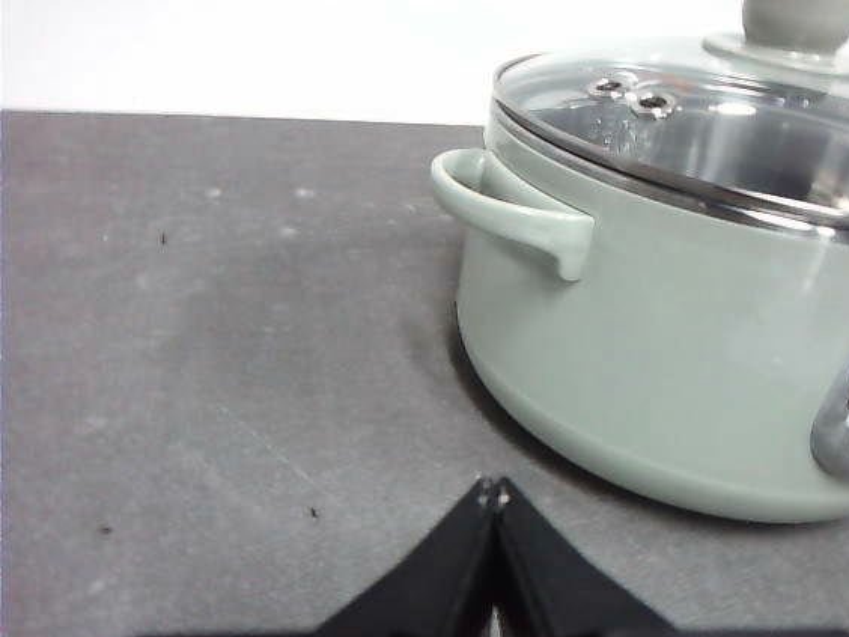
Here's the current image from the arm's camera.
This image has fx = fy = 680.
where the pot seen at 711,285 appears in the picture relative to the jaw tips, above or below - above
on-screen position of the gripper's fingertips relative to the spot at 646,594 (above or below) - above
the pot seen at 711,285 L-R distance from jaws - 70 mm right
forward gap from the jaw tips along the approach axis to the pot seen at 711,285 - 98 mm
